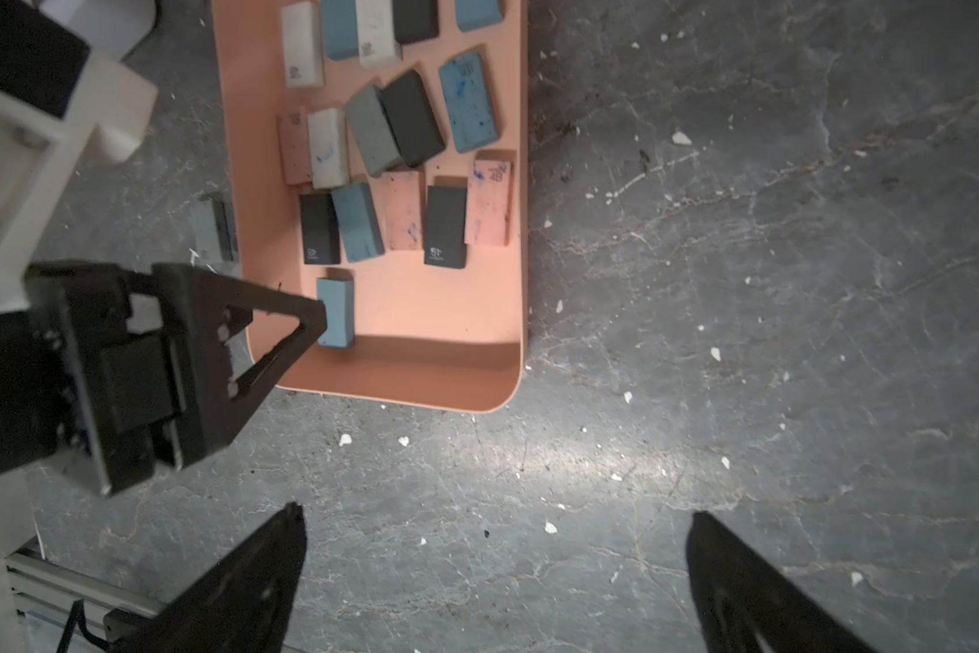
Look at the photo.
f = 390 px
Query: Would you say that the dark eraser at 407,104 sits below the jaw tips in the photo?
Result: no
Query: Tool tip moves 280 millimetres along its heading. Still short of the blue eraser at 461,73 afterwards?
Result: no
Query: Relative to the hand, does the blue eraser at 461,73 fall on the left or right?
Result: left
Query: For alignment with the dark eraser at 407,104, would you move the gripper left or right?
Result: left
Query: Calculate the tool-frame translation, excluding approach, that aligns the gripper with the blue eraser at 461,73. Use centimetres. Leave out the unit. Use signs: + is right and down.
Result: -2.5, -10.1
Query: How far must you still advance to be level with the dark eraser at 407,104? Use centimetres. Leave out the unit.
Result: 19.1
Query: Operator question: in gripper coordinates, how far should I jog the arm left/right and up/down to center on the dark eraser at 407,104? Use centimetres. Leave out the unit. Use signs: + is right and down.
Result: -5.7, -8.6
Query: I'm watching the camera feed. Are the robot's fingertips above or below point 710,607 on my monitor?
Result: above
